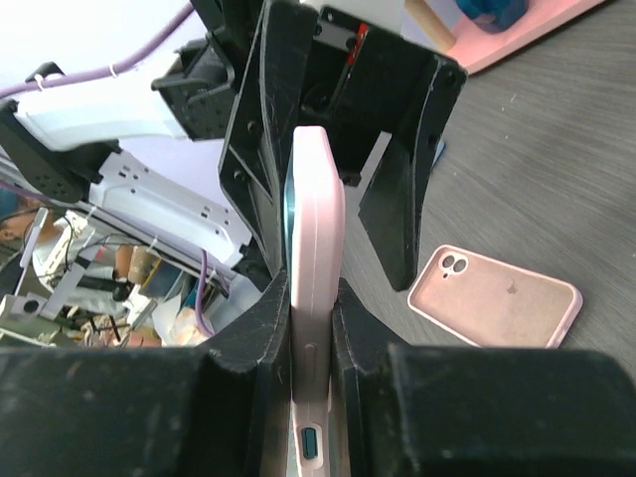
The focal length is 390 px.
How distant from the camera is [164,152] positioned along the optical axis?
74.4 cm

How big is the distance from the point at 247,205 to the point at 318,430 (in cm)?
12.4

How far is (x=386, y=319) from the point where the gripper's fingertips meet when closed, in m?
0.334

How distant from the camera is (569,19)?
465 mm

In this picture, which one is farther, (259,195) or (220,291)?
(220,291)

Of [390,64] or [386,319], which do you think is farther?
[386,319]

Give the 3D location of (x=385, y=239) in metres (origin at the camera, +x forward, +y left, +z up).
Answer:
(0.215, -0.036, -0.001)

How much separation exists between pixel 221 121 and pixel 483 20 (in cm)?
42.1

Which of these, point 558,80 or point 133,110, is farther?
point 558,80

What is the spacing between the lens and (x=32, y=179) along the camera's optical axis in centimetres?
41.9

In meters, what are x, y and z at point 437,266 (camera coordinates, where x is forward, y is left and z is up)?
(0.439, -0.133, -0.032)

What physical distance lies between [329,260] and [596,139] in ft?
1.275

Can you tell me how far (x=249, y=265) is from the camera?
0.507m

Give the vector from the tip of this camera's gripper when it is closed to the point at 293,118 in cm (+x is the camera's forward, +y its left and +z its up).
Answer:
(2.5, 0.9, 7.2)

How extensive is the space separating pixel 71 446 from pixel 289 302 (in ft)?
0.271

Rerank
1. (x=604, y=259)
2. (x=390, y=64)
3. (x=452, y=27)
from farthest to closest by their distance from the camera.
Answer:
(x=452, y=27), (x=604, y=259), (x=390, y=64)

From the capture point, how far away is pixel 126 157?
464 millimetres

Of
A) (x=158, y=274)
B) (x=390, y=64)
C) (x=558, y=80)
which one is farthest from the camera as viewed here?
(x=158, y=274)

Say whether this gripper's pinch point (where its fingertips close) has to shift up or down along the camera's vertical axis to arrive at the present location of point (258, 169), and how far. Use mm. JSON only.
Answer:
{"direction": "up", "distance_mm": 54}

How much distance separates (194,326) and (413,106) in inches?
27.46

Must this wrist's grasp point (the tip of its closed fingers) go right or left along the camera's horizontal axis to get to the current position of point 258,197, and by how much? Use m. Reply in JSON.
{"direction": "left", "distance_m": 0.029}

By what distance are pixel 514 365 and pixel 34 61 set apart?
2.716 feet

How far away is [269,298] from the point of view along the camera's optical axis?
0.115 meters

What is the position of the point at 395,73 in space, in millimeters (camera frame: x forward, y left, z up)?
(198, -39, 84)

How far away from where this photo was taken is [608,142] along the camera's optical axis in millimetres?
356

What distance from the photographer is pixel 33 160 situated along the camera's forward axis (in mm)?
393

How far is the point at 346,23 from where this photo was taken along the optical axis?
187mm
